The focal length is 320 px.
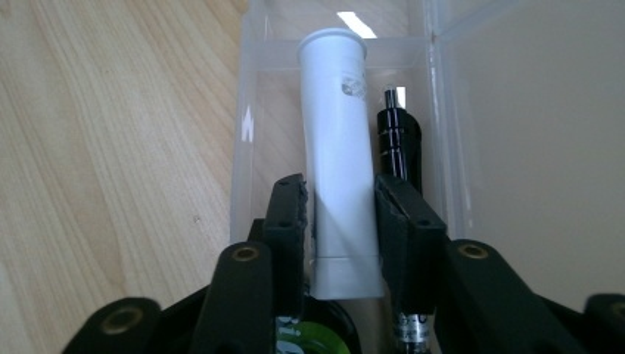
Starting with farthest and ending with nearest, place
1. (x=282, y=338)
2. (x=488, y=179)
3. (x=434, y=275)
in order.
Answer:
(x=488, y=179) > (x=282, y=338) > (x=434, y=275)

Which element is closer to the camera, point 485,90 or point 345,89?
point 345,89

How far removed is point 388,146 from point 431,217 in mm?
55

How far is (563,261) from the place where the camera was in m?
0.12

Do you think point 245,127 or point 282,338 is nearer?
point 282,338

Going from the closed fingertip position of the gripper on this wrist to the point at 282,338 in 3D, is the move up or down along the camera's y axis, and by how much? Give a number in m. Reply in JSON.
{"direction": "down", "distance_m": 0.046}

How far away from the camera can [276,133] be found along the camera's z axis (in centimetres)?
13.4

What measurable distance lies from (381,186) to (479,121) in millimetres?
72

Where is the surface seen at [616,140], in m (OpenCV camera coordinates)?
(0.121, -0.014, 0.127)

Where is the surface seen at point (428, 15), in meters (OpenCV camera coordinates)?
(0.051, -0.071, 0.140)

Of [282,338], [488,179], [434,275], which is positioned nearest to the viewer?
[434,275]

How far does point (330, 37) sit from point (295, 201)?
4.7 centimetres

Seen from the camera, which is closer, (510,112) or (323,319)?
(323,319)

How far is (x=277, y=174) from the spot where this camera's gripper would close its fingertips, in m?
0.03

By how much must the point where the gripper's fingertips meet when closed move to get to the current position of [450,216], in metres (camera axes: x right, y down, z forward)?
(0.045, 0.009, 0.011)

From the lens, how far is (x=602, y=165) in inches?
4.91

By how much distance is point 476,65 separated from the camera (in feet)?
0.44

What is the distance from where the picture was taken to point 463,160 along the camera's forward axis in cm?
12.8

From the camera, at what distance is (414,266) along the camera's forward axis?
0.07m

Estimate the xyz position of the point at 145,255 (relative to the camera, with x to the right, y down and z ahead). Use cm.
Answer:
(-6.6, 3.1, 12.7)

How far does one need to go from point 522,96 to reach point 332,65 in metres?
0.09

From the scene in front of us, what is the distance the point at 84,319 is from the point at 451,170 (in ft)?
0.51

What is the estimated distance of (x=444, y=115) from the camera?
0.13m

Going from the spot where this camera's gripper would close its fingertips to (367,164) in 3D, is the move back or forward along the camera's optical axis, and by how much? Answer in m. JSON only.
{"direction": "back", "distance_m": 0.028}

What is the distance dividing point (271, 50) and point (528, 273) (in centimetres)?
13.6

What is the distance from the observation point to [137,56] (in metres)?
0.14

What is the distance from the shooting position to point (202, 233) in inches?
5.02
